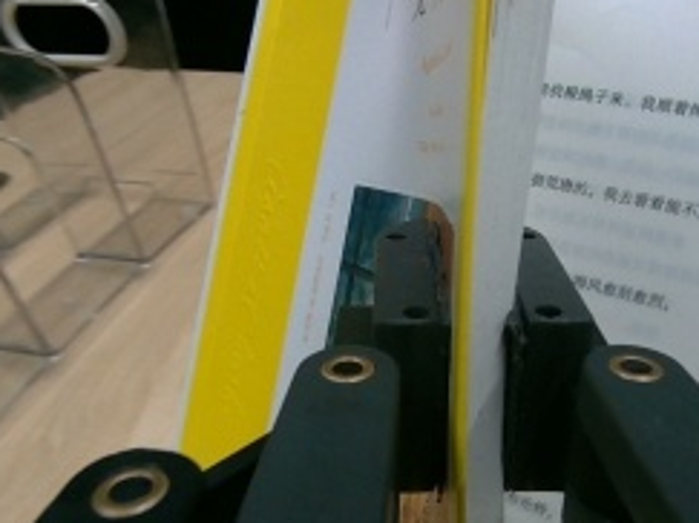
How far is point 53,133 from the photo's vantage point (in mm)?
353

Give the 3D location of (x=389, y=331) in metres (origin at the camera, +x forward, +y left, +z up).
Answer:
(0.083, -0.006, -0.009)

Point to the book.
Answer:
(409,162)

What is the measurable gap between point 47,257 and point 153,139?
9.7 centimetres

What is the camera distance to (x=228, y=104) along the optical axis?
0.579m

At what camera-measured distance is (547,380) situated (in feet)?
0.260

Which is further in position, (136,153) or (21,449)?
(136,153)

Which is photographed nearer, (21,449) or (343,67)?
(343,67)

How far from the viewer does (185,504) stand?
0.058 m

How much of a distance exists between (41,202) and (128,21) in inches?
5.99

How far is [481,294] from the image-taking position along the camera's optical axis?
82 mm

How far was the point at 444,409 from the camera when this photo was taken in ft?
0.277

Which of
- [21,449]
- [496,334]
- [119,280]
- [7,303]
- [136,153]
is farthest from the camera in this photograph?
[136,153]

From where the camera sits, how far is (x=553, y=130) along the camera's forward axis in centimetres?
18.0

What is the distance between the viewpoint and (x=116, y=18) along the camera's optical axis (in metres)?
0.375

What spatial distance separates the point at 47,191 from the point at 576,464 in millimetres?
384

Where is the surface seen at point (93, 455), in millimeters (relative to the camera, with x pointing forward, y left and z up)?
(271, 107, -82)
